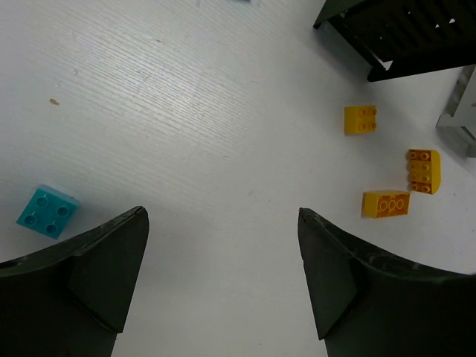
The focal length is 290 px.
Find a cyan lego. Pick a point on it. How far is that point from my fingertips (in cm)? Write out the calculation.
Where the fingertips would meet: pixel (221, 214), depth: about 14.9 cm
Cyan lego: pixel (47, 210), depth: about 22.5 cm
Ahead = object depth - fingertip depth = 22.5 - 14.9 = 7.6 cm
Right of the fingertips: about -13.8 cm
Down from the fingertips: about 0.6 cm
Straight-line distance = sqrt(ahead^2 + right^2 + down^2) = sqrt(7.6^2 + (-13.8)^2 + 0.6^2) = 15.8 cm
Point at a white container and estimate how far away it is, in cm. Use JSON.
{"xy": [464, 108], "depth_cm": 40.6}
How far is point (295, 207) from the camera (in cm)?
34.7
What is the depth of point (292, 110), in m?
0.33
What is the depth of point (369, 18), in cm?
28.6
